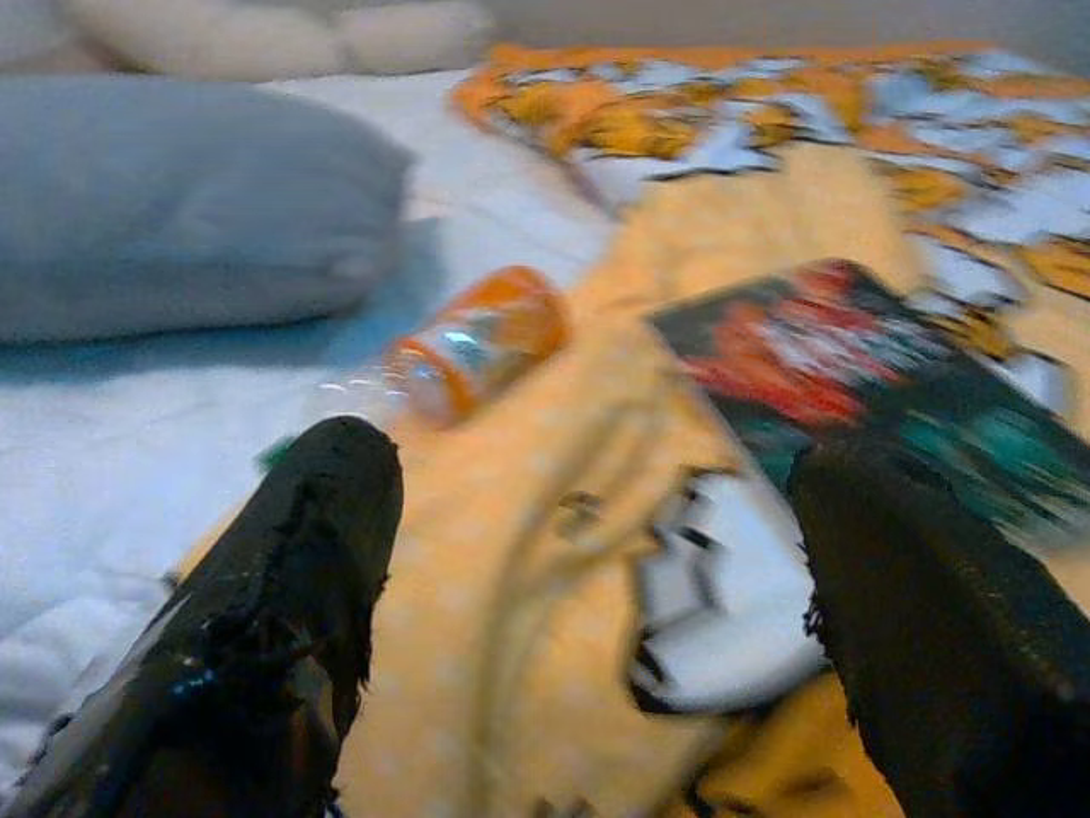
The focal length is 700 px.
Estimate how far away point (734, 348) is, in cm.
37.0
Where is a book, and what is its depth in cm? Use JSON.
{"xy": [811, 353], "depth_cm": 36.3}
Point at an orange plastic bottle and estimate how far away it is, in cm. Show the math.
Position in the image: (504, 324)
Edges: (407, 396), (554, 290)
Size in pixels = √((554 − 407)² + (396 − 290)²) = 181 px
Actual size ≈ 10.2 cm
Distance from the camera = focal length × actual size / size in pixels = 700 × 10.2 / 181 = 39.4 cm
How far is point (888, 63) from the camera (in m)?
1.032
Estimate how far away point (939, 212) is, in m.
0.570
